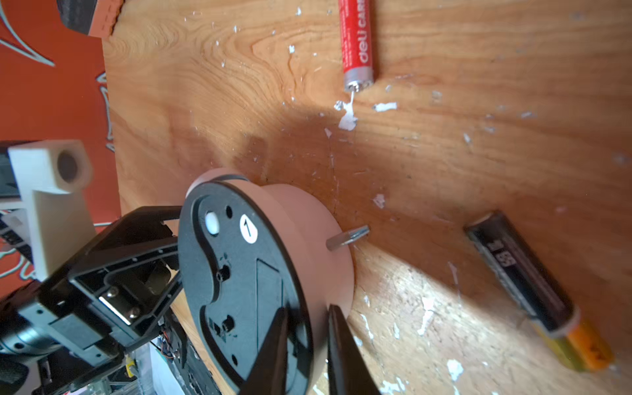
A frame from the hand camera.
If a spotlight sweeping sideways lit the black battery near column 524, row 274 first and then the red battery near column 357, row 45, which way was it moving, left or right?
[1] right [2] left
Answer:
[2]
Suppose two copies of the black battery near column 524, row 274 slid sideways at the same speed in opposite directions. Which way, left or right, is the one that exits the photo first going?
[1] right [2] left
Answer:
[1]
Rotating the picture 90 degrees counterclockwise, which would sit farther right, the red battery near column 357, row 45 or the black battery near column 524, row 274?
[1] the black battery [2] the red battery
Answer:
[1]
